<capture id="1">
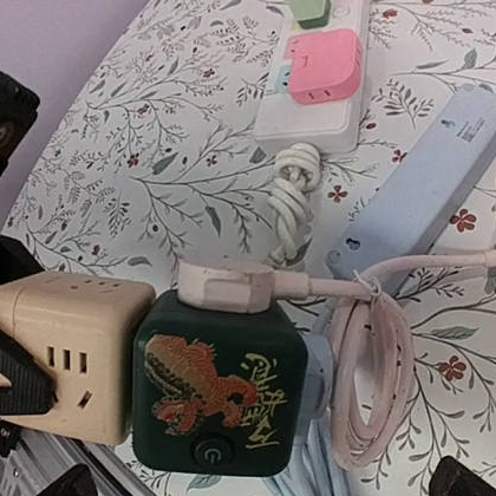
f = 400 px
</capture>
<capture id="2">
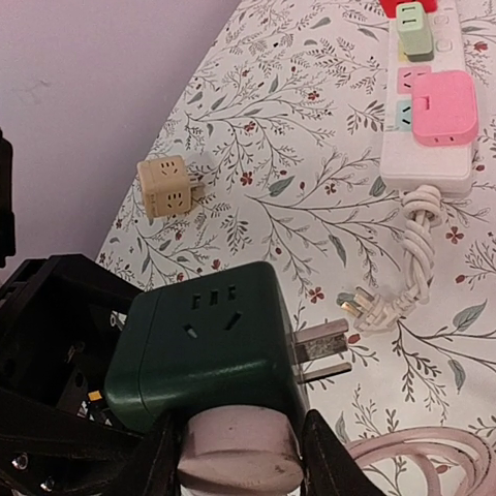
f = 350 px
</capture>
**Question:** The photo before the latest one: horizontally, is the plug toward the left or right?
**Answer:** left

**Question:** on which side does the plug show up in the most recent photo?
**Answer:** right

